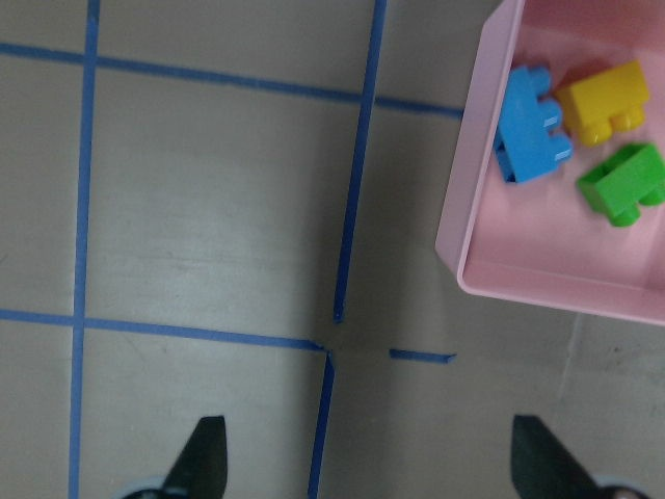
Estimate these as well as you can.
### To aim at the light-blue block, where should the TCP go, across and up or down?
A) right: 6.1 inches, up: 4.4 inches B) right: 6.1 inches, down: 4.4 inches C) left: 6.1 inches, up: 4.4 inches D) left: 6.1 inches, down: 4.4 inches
A)

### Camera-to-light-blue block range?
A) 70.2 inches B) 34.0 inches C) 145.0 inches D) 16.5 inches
D)

